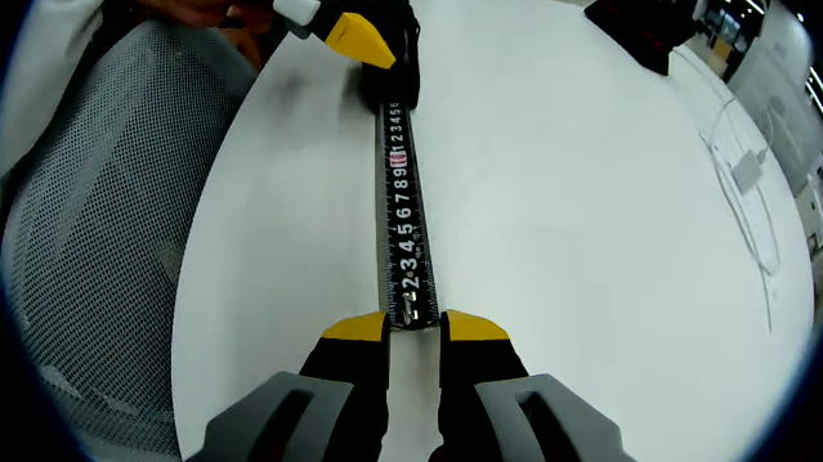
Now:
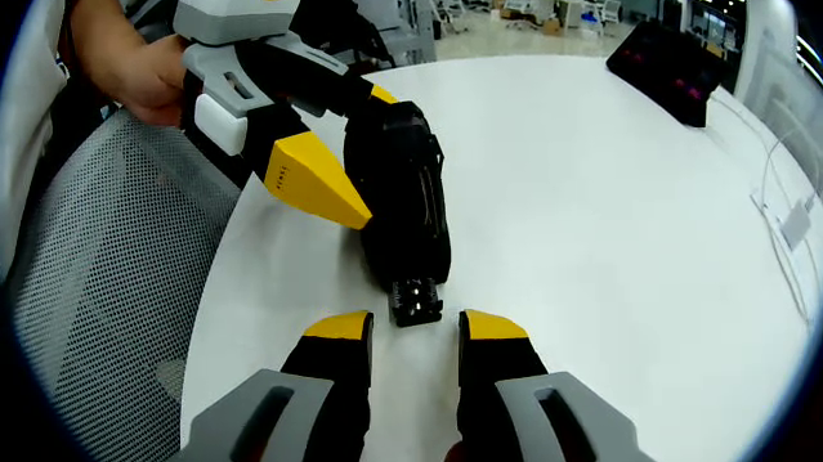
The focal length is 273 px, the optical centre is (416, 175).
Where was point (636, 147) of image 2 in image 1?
[586, 67]
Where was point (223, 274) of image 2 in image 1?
[245, 125]
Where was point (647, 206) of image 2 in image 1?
[582, 101]
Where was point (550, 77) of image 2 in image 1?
[527, 12]
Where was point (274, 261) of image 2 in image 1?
[291, 109]
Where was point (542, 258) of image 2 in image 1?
[487, 110]
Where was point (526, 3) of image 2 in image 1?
out of view
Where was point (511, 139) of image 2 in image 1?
[479, 44]
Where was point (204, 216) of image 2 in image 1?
[228, 92]
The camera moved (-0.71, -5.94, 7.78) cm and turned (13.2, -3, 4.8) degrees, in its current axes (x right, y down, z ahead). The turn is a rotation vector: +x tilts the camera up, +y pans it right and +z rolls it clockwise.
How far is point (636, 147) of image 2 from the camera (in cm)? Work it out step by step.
Match in image 1: (586, 67)
Lens distortion: too large to triangulate
Estimated depth ~ 21.0 cm
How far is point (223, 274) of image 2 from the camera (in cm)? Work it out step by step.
Match in image 1: (245, 125)
Lens distortion: too large to triangulate
Estimated depth ~ 16.5 cm
